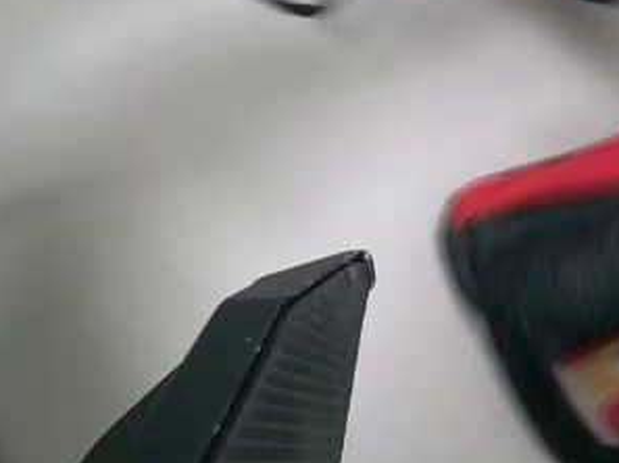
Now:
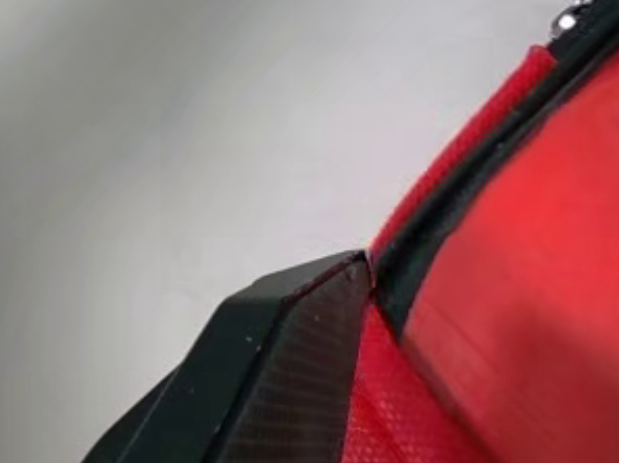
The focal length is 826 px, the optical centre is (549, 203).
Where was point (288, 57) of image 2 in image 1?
[199, 56]
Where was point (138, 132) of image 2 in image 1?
[102, 85]
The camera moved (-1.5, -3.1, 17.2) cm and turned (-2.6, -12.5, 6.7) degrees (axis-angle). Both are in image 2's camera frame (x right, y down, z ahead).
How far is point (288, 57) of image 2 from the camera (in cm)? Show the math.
Match in image 1: (199, 56)
Lens distortion: small
Corrected for the turn = (199, 56) rotated by (2.6, 12.5, -6.7) degrees = (379, 57)
Disparity in x = 379 - 288 = 91 px
Pixels from centre = 379 - 549 = -170 px
Depth = (focal length × move right - pixels from centre × move ahead) / disparity = (826 × (-1.5) - (-170) × 17.2) / 91 = (-1239 - (-2924)) / 91 = 1685 / 91 = 18.5 cm
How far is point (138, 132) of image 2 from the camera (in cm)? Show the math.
Match in image 1: (102, 85)
Lens distortion: small
Corrected for the turn = (102, 85) rotated by (2.6, 12.5, -6.7) degrees = (300, 97)
Disparity in x = 300 - 138 = 162 px
Pixels from centre = 300 - 549 = -249 px
Depth = (focal length × move right - pixels from centre × move ahead) / disparity = (826 × (-1.5) - (-249) × 17.2) / 162 = (-1239 - (-4282.8)) / 162 = 3043.8 / 162 = 18.8 cm
